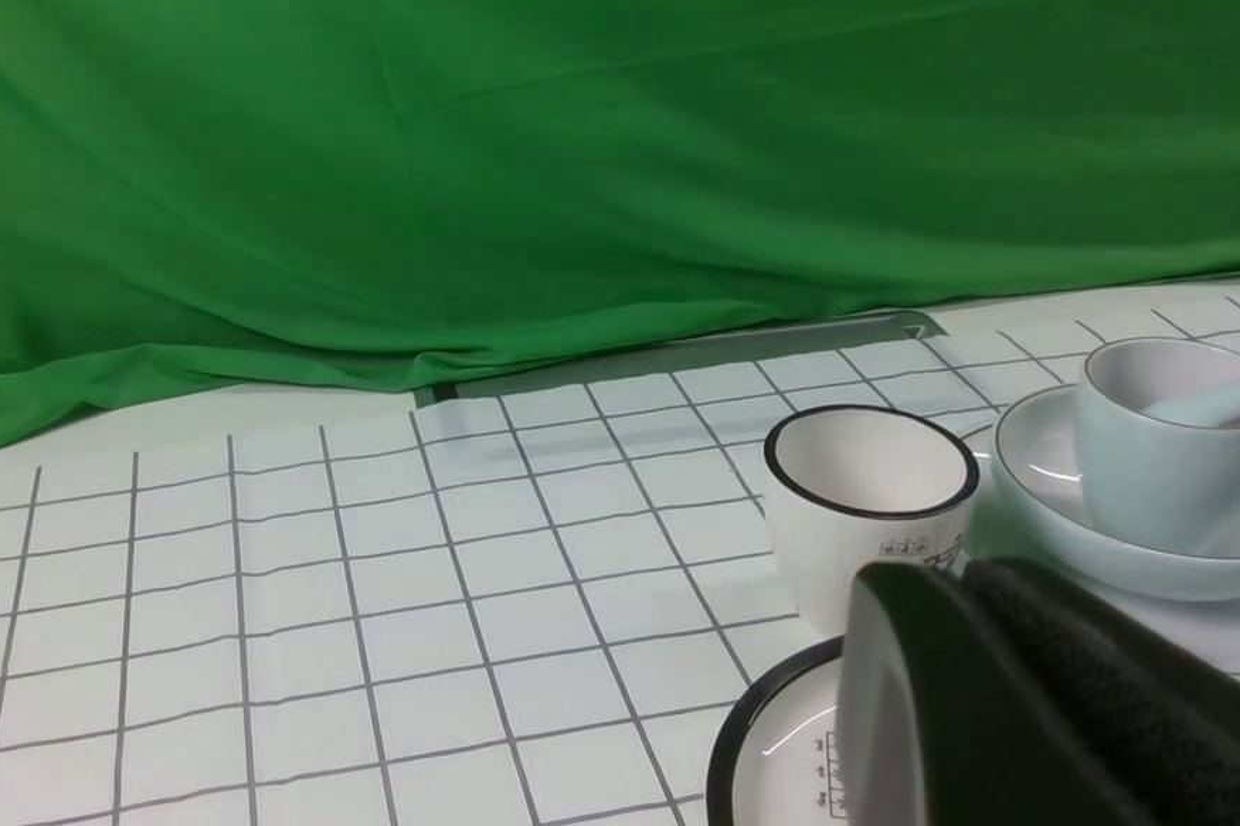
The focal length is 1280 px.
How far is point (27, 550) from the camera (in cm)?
58.3
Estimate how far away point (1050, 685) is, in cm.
9.6
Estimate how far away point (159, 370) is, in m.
0.696
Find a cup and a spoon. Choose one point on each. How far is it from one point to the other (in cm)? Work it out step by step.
Cup: pixel (860, 476), depth: about 51.9 cm
Spoon: pixel (1206, 410), depth: about 48.4 cm
Gap across the image: about 12.2 cm
Depth gap = 51.9 - 48.4 = 3.5 cm
Distance = sqrt(gap across the image^2 + depth gap^2) = sqrt(12.2^2 + 3.5^2) = 12.7 cm
